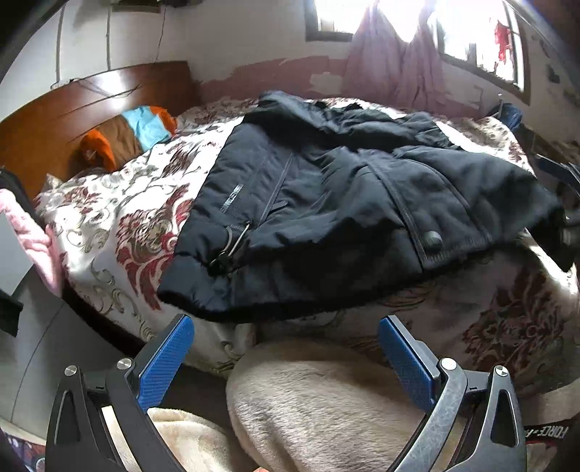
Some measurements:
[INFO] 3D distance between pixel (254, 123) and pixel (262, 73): 1.237 m
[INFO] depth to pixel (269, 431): 0.104 m
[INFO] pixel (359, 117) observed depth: 0.390 m
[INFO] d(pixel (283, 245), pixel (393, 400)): 0.143 m
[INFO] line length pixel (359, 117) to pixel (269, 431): 0.512 m
